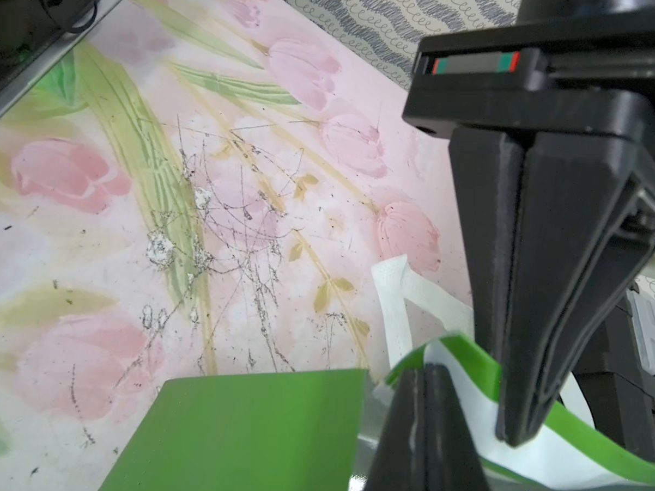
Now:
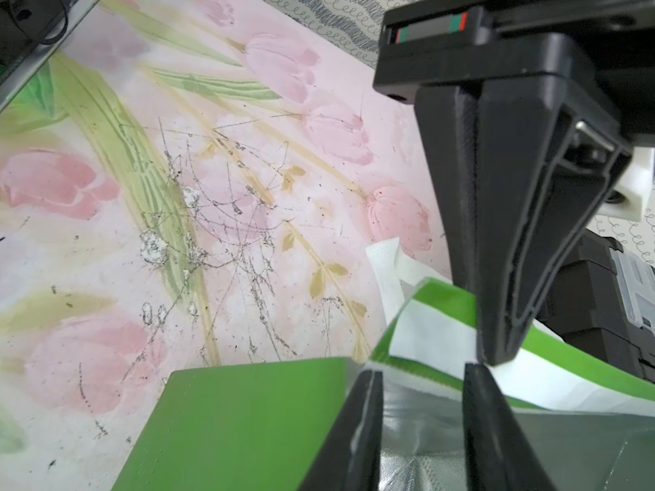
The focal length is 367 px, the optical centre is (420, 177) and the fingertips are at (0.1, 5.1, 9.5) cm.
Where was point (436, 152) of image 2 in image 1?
[471, 199]
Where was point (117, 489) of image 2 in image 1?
out of view
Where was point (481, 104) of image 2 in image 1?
[531, 157]
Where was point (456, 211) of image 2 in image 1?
[488, 269]
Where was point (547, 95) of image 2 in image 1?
[614, 160]
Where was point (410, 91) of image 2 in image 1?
[445, 128]
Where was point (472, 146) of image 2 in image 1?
[515, 200]
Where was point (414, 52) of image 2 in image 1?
[454, 87]
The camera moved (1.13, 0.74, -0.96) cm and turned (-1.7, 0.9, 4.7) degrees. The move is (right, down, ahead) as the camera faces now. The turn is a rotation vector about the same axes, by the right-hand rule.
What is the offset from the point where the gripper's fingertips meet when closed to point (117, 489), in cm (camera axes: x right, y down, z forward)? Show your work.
Same point in image 1: out of view, so can't triangulate
Depth by eye ≈ 22.4 cm
Right of the camera ≈ -18.5 cm
Down from the camera ≈ 17.9 cm
From the fingertips = (right, down, depth) - fingertips = (-18.5, 17.9, 22.4) - (0.1, 5.1, 9.5) = (-18.6, 12.8, 12.9) cm
Between the fingers? no
